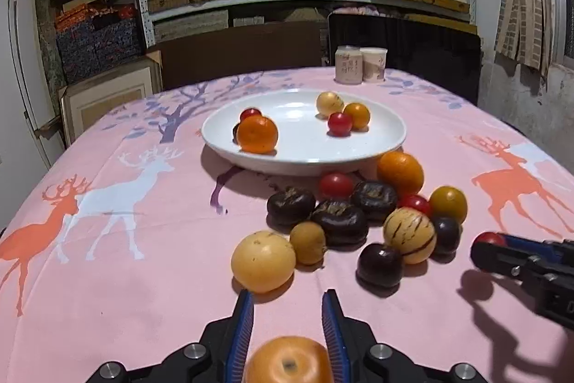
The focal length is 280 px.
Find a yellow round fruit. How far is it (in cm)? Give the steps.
Pixel: (263, 261)
Edge pixels: (233, 276), (294, 247)
Apparent size = √((294 − 233)² + (276 − 247)²) = 68 px
True size ≈ 4.4 cm
Depth = focal length × true size / apparent size = 280 × 4.4 / 68 = 18.1 cm
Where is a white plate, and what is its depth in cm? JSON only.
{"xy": [304, 165], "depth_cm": 24.9}
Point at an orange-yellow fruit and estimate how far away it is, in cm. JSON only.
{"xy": [288, 377], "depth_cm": 10.9}
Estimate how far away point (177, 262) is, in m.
0.211
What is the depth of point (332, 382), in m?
0.116
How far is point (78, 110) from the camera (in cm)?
114.2
